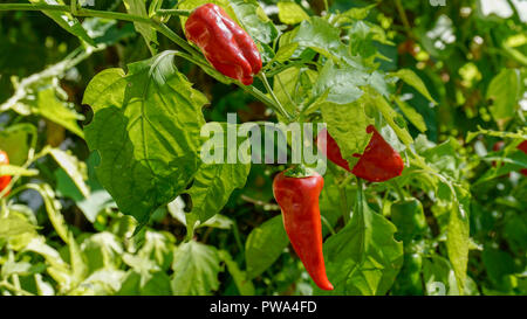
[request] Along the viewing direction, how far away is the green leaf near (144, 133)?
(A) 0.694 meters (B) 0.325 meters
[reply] A
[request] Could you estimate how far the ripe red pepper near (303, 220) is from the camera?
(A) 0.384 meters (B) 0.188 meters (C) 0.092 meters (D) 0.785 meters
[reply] D
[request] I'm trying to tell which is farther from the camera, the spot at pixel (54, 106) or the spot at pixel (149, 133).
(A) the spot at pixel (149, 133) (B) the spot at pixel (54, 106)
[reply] B
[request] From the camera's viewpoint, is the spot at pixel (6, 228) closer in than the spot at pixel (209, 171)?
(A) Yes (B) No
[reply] B
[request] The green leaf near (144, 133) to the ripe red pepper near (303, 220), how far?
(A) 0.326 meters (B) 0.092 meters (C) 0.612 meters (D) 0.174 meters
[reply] D
